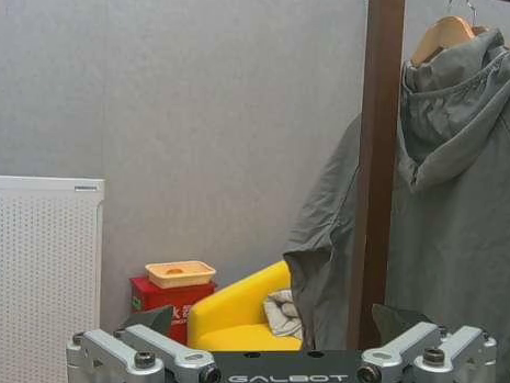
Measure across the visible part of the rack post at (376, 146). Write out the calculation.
Real span ≈ 4.5 cm
Edge pixels: (360, 145), (394, 148)
Span in the image = sqrt((394 - 360)^2 + (148 - 145)^2) = 34 px
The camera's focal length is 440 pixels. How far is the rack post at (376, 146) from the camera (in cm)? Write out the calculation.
Distance from the camera = focal length * real span / span in the image = 440 * 4.5 / 34 = 58.2 cm
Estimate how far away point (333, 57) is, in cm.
246.8
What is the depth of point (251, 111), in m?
2.226
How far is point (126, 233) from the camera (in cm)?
196.5
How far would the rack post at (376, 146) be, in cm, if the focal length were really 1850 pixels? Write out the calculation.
Distance from the camera = focal length * real span / span in the image = 1850 * 4.5 / 34 = 244.9 cm
